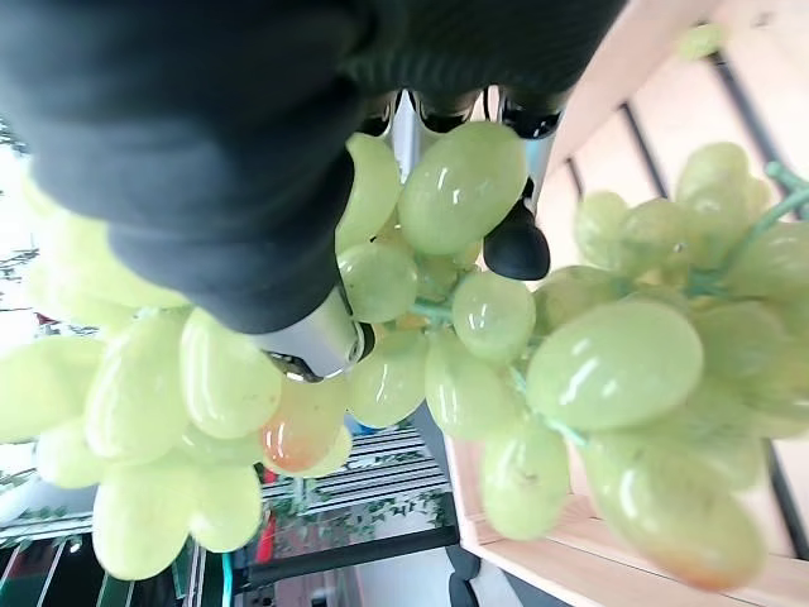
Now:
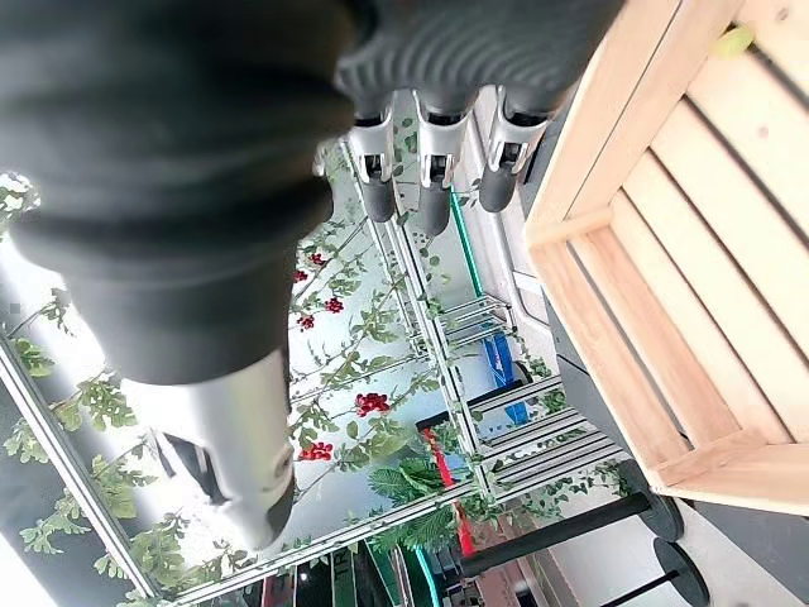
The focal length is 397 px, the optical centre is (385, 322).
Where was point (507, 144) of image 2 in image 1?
moved
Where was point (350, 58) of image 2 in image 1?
moved
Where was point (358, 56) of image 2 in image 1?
moved
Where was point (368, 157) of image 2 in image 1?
moved
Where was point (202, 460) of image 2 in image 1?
moved
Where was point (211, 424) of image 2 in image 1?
moved
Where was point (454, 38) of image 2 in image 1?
moved
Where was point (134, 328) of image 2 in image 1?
moved
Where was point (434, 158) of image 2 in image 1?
moved
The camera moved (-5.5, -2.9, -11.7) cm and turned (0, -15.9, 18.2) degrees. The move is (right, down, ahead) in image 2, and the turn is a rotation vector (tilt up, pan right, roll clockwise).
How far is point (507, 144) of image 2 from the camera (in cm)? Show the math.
Same point in image 1: it moved, so can't triangulate
Depth ≈ 13.5 cm
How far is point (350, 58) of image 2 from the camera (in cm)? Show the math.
Same point in image 1: it moved, so can't triangulate
Depth ≈ 6.7 cm
